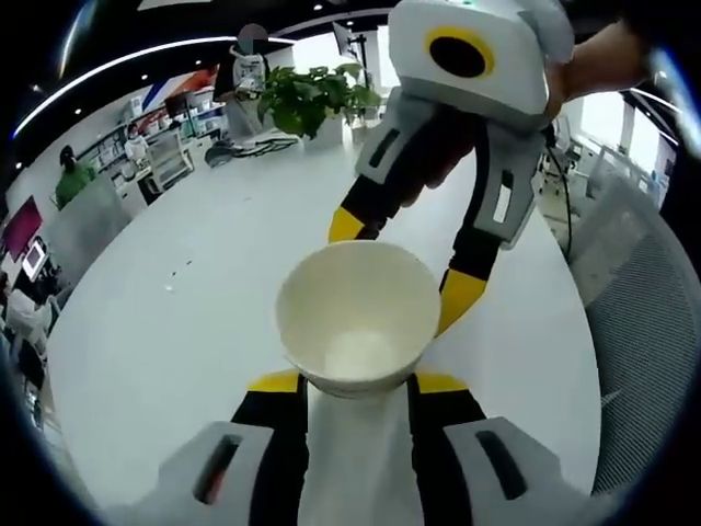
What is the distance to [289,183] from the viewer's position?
48.6 cm

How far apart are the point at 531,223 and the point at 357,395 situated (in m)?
0.406

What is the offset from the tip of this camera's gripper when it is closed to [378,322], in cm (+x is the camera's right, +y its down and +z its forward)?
(1.4, -1.9, -0.9)

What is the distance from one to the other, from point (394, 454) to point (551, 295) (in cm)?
25.6

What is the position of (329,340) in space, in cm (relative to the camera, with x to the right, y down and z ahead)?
(-1.3, 3.9, 10.8)

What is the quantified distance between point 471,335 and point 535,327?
84 millimetres

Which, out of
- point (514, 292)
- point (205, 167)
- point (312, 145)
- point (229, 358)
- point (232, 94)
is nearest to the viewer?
point (229, 358)

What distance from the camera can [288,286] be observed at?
10.5 cm

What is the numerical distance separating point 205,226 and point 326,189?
0.876 feet

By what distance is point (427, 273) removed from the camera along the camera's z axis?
0.342 ft

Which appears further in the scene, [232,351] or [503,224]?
[232,351]

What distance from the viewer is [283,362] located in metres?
0.197

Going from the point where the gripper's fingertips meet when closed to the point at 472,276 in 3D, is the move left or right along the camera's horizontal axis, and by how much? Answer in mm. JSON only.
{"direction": "right", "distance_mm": 63}

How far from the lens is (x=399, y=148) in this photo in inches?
4.75

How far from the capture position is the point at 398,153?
12.2cm

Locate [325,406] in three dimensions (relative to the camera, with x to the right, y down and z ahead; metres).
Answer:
(-0.025, 0.121, 0.165)

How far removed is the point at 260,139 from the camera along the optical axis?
0.962 metres

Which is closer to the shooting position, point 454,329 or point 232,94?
point 454,329

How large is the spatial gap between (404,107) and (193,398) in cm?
30.9

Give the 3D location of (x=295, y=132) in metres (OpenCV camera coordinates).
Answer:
(-0.187, -0.395, 0.610)

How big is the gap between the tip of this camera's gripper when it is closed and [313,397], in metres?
0.088

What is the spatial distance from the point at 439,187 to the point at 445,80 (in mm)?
362

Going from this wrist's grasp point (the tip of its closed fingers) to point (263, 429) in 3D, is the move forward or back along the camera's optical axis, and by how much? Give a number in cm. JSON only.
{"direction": "back", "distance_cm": 6.8}

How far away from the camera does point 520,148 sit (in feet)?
0.284

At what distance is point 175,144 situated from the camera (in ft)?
5.846

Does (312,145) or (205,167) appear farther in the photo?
(205,167)

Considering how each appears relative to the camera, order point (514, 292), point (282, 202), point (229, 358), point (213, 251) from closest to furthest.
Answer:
point (229, 358) < point (514, 292) < point (213, 251) < point (282, 202)
